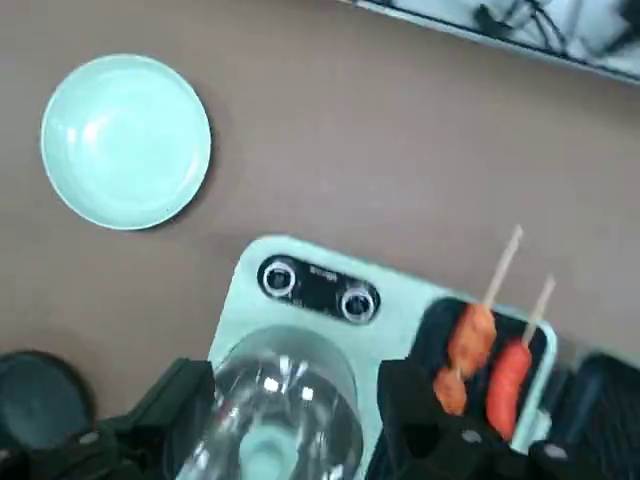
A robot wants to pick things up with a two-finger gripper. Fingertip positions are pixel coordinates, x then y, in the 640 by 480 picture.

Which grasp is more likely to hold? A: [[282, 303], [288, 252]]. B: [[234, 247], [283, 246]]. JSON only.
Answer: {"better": "A", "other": "misses"}

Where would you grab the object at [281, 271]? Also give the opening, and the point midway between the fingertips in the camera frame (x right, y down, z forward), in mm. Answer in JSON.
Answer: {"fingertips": [[257, 277], [306, 278]], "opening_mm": 53, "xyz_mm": [-44, 36, 411]}

